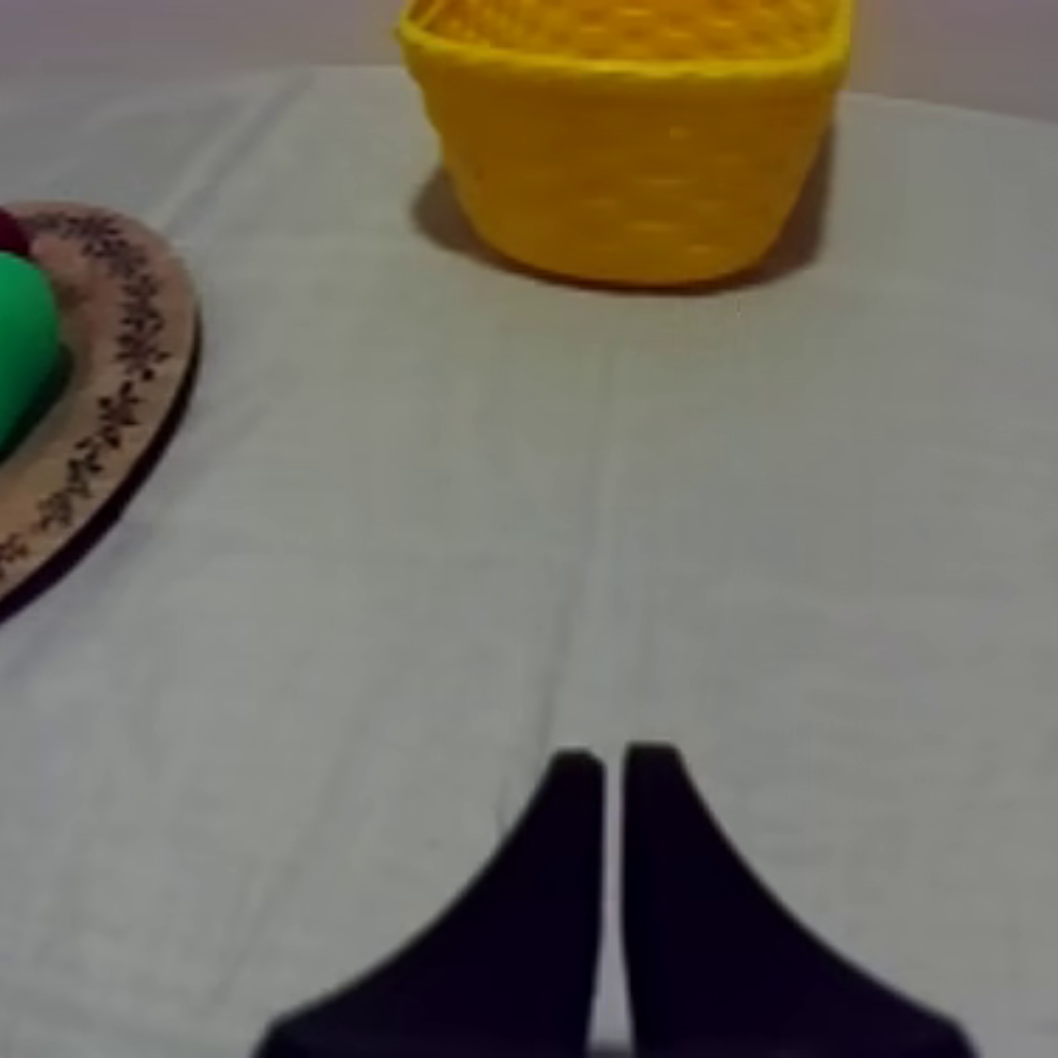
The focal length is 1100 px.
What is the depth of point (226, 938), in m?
0.25
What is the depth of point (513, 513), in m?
0.36
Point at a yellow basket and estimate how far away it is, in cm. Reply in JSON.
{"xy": [623, 201], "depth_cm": 40.3}
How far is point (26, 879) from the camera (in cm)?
25.3
